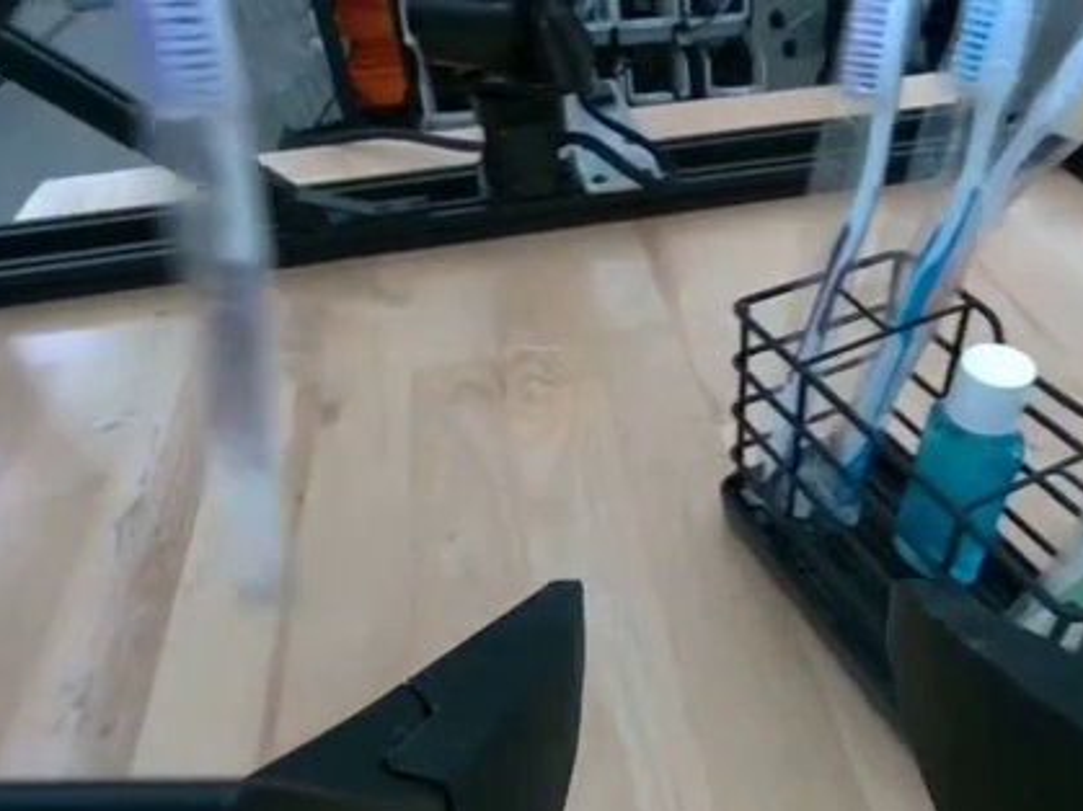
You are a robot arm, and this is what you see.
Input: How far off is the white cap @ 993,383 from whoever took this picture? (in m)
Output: About 0.245m.
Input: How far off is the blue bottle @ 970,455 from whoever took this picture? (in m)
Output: About 0.261m.
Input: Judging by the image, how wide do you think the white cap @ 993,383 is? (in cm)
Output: About 2.0cm.
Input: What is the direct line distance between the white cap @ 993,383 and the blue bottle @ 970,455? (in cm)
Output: About 2.7cm.
